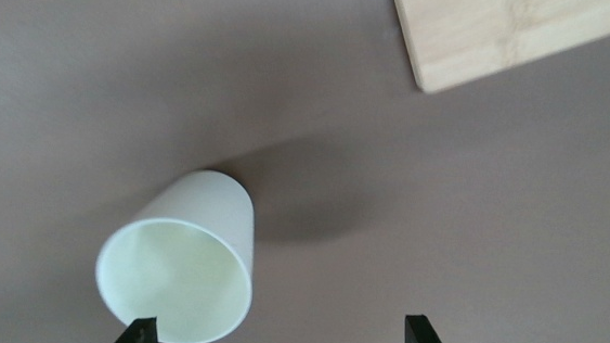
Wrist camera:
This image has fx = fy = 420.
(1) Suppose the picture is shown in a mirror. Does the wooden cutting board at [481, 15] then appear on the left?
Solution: yes
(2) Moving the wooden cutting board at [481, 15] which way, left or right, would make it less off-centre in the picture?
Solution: left
